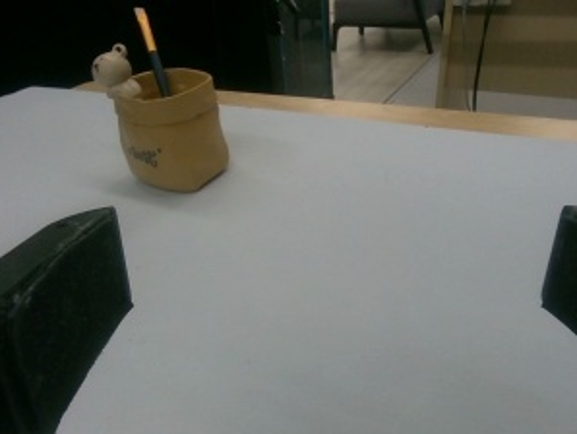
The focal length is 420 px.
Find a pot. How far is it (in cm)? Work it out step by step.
Location: (171, 132)
Edges: (121, 142), (219, 121)
Apparent size = √((219 - 121)² + (142 - 121)²) = 100 px
Actual size ≈ 7.9 cm
Depth = focal length × actual size / apparent size = 420 × 7.9 / 100 = 33.2 cm
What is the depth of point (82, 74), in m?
1.314
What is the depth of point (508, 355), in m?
0.187
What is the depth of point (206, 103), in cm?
31.2
